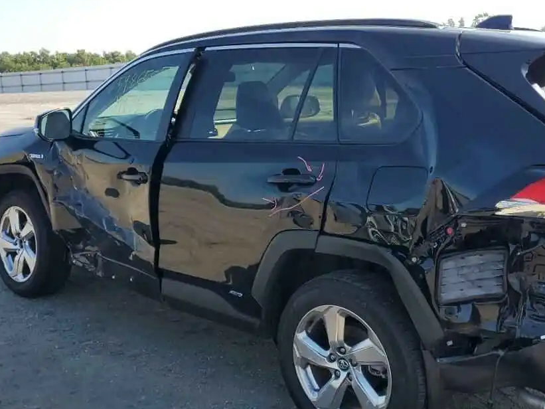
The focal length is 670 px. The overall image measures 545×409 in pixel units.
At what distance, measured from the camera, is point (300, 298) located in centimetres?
315

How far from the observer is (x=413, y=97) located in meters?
2.83

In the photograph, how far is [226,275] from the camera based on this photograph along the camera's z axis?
355cm

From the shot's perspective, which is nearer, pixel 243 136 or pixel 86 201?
pixel 243 136

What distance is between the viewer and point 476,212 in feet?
8.25

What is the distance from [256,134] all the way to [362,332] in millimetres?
1150

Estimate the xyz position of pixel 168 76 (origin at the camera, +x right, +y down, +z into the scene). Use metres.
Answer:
(-0.63, -0.78, 4.13)

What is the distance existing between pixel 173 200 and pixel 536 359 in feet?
6.81

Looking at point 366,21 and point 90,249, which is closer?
point 366,21

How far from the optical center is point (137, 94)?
4392mm

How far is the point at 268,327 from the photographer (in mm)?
3473

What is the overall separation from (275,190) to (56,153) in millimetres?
2107

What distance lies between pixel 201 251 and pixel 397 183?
1.31m

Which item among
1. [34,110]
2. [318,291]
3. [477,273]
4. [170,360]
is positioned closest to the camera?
[477,273]

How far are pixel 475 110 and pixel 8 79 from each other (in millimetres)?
52325

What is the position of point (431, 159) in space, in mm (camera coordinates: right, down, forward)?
(643, -183, 2679)

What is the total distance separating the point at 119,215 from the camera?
13.6ft

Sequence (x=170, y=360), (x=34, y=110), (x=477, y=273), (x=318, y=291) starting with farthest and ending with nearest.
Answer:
(x=34, y=110)
(x=170, y=360)
(x=318, y=291)
(x=477, y=273)

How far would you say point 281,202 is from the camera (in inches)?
125

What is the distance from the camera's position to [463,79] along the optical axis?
274cm

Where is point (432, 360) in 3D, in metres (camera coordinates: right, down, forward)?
(0.67, 0.65, 2.73)

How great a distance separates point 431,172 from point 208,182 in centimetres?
131
